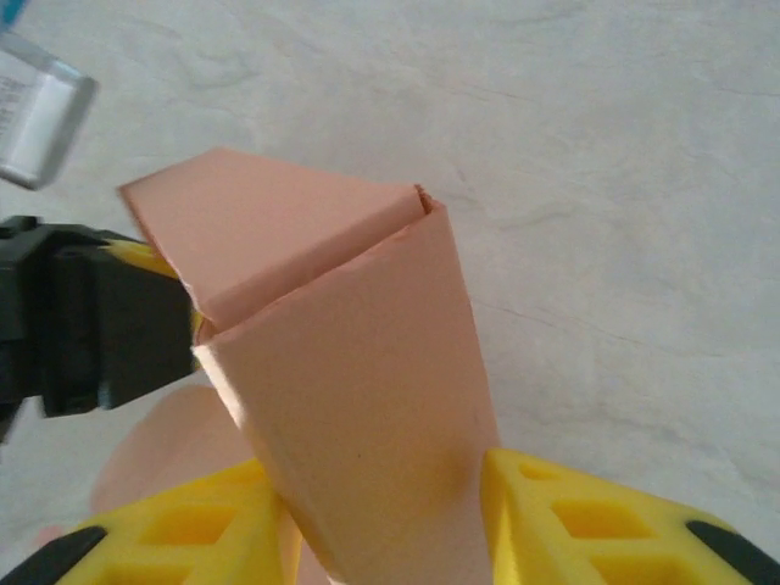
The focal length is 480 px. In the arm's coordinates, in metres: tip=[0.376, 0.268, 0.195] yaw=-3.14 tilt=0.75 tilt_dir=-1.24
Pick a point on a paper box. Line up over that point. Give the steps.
Paper box: at (336, 347)
Spot straight below the gripper: (392, 474)
Offset right in the image ≈ 0.000 m
Offset up in the image ≈ 0.021 m
Image right, in the arm's axes = (cos(yaw), sin(yaw)) = (cos(-3.14), sin(-3.14)) = (-1.000, -0.002)
Image up, in the arm's axes = (-sin(yaw), cos(yaw)) = (0.002, -1.000)
Move = offset right · image right + offset up · image up = 0.000 · (-1.000, -0.002) + 0.021 · (0.002, -1.000) = (0.000, -0.021) m
New position = tip + move = (0.376, 0.268) + (0.000, -0.021) = (0.376, 0.247) m
Distance to move = √(0.000² + (-0.021)²) = 0.021 m
Lined up before moving (within 0.02 m)? 0.021 ≥ 0.02, so no
